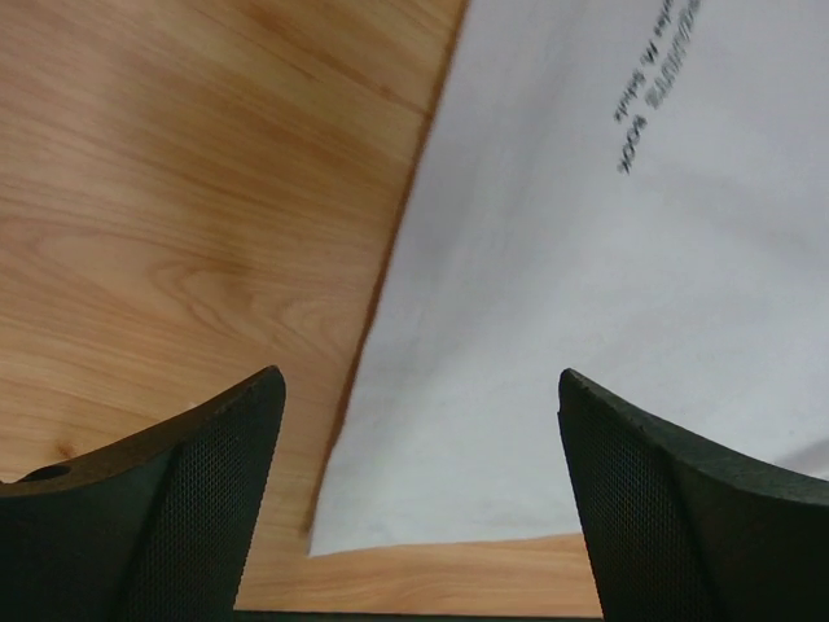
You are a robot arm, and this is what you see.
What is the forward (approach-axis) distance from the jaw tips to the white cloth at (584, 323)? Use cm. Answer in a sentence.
Along the tool axis, the white cloth at (584, 323) sits beyond the tool tip by 6.5 centimetres.
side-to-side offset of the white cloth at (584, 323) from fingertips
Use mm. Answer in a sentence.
To be in line with the white cloth at (584, 323), the fingertips should slide 74 millimetres to the right.
